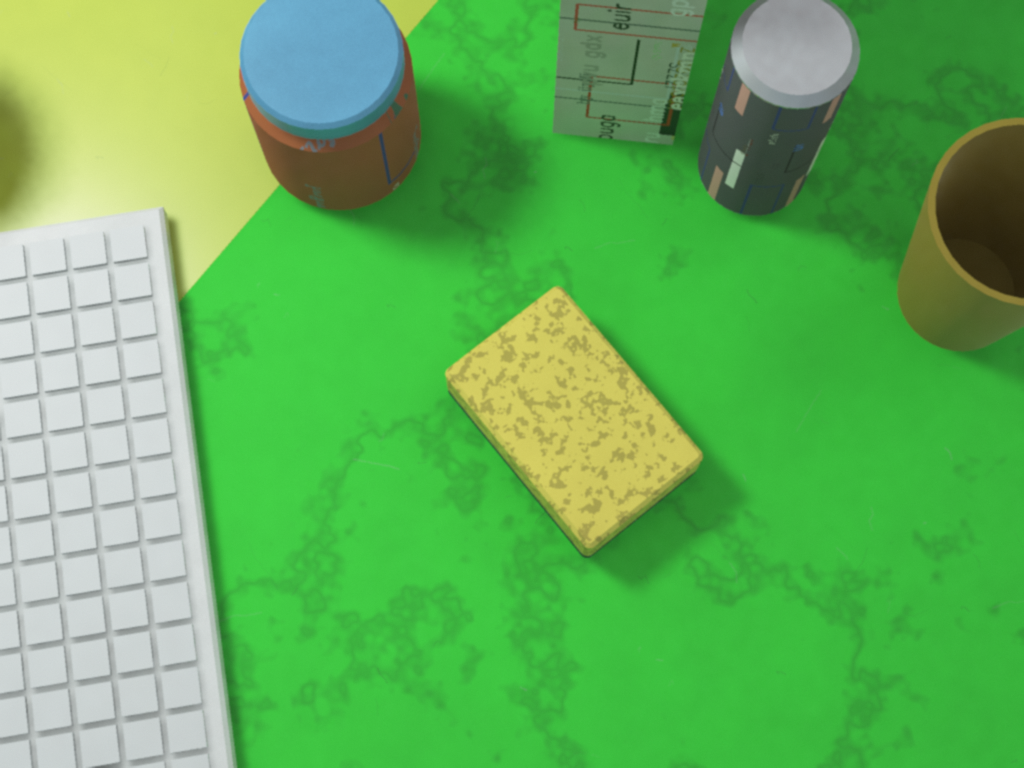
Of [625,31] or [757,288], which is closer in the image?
[625,31]

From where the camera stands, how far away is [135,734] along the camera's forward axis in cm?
72.5

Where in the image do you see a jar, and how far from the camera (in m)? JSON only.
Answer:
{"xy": [331, 99], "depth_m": 0.713}

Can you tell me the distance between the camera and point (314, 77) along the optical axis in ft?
2.349

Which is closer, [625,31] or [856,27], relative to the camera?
[625,31]

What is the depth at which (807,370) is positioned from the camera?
0.785 m

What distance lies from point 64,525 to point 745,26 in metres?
0.370

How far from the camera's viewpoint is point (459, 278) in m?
0.796

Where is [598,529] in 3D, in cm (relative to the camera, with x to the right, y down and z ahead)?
(3.8, 6.4, 73.3)

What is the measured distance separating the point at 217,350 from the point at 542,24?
22.9cm

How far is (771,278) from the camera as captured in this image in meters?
0.796

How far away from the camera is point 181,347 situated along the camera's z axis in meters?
0.777

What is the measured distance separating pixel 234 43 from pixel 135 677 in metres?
0.314

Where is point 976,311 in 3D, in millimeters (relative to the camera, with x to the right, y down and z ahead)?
(197, -31, 706)

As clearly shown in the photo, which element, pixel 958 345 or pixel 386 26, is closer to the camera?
pixel 386 26

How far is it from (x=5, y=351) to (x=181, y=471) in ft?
0.330

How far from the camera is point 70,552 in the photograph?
74.6cm

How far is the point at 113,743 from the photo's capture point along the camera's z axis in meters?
0.724

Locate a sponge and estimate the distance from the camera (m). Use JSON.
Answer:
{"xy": [572, 421], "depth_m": 0.745}
